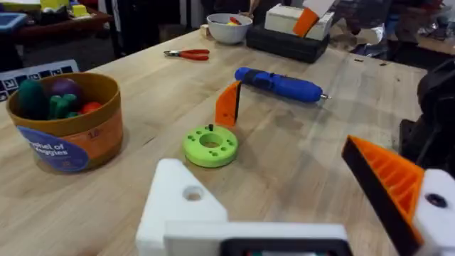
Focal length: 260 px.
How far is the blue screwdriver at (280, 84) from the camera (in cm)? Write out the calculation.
Real span ≈ 22.9 cm
Opposite edges: (235, 72), (329, 98)
Span in the image = √((329 − 235)² + (98 − 72)²) = 98 px
Depth = focal length × real span ÷ span in the image = 260 × 22.9 ÷ 98 = 60.8 cm
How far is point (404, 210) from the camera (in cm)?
16.7
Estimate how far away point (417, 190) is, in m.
0.148
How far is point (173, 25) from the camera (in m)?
2.598
